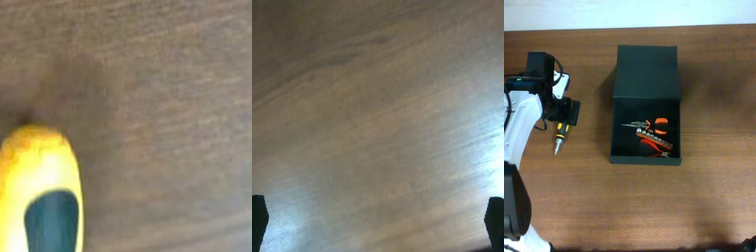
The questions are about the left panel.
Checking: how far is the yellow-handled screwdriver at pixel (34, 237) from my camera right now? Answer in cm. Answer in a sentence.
From where the picture was taken, the yellow-handled screwdriver at pixel (34, 237) is about 15.5 cm away.
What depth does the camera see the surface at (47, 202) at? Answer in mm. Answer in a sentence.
Along the camera's viewing axis, the surface at (47, 202) is 154 mm out.
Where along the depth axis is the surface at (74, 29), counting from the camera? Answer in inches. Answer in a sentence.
Along the camera's viewing axis, the surface at (74, 29) is 7.0 in out.
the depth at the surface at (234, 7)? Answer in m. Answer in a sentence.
The surface at (234, 7) lies at roughly 0.182 m from the camera.
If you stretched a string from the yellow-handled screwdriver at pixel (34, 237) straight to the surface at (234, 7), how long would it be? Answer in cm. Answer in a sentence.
Measured in 3D, the distance from the yellow-handled screwdriver at pixel (34, 237) to the surface at (234, 7) is 9.5 cm.
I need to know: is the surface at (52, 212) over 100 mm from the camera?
Yes
